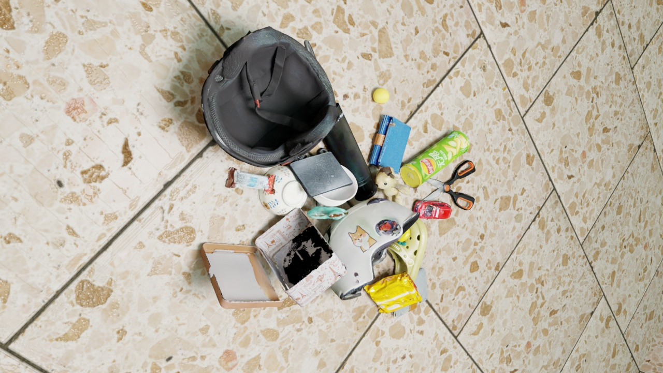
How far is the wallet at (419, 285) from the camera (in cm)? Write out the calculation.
Opposite edges: (424, 268), (394, 317)
Physical size: about 15.9 cm
Apparent size = sqrt((424 - 394)^2 + (317 - 268)^2) = 57 px
Focal length: about 480 px
Depth = focal length * physical size / apparent size = 480 * 15.9 / 57 = 133.9 cm
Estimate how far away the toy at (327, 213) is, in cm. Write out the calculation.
Opposite edges: (307, 212), (346, 214)
Physical size: about 8.9 cm
Apparent size = sqrt((346 - 307)^2 + (214 - 212)^2) = 39 px
Depth = focal length * physical size / apparent size = 480 * 8.9 / 39 = 109.5 cm
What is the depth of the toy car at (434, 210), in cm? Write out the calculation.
Opposite edges: (412, 209), (451, 210)
Physical size: about 11.0 cm
Apparent size = sqrt((451 - 412)^2 + (210 - 209)^2) = 39 px
Depth = focal length * physical size / apparent size = 480 * 11.0 / 39 = 135.4 cm
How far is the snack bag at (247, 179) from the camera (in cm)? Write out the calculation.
Opposite edges: (227, 177), (274, 184)
Physical size: about 9.9 cm
Apparent size = sqrt((274 - 227)^2 + (184 - 177)^2) = 48 px
Depth = focal length * physical size / apparent size = 480 * 9.9 / 48 = 99.0 cm
